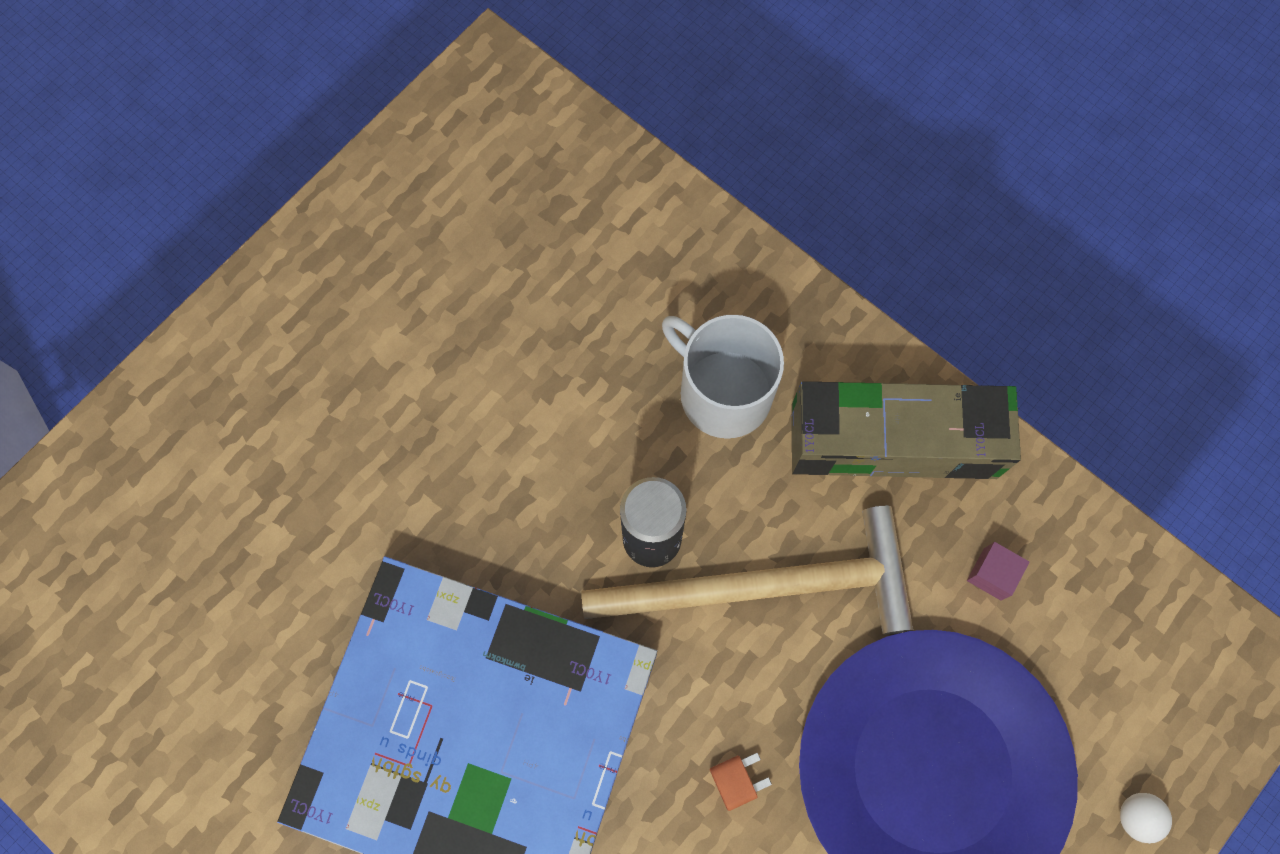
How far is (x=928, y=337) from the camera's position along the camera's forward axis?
6.570ft

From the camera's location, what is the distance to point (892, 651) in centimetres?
102.5

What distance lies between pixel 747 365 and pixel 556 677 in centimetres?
33.8

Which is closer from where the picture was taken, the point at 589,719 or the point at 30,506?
the point at 589,719

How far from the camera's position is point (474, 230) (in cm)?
115.4

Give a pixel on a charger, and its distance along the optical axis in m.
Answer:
(737, 781), 0.994 m

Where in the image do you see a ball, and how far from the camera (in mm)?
(1146, 818), 967 mm

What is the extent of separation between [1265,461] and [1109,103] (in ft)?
2.251

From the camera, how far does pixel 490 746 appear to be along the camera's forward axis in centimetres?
97.9

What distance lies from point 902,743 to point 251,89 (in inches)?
66.86

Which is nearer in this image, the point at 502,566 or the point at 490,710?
the point at 490,710

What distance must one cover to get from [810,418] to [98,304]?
1.480 metres

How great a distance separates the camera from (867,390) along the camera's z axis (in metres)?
1.031

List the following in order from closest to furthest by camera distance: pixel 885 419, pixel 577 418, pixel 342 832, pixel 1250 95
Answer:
pixel 342 832
pixel 885 419
pixel 577 418
pixel 1250 95

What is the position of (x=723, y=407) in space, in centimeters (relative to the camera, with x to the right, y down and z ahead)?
(7.1, -1.7, 100.6)

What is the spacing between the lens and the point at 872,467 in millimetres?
1053

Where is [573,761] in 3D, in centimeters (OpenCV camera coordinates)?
(-5.5, 27.5, 97.6)

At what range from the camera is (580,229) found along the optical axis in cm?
115.3

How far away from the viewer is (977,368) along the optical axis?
1.987 metres
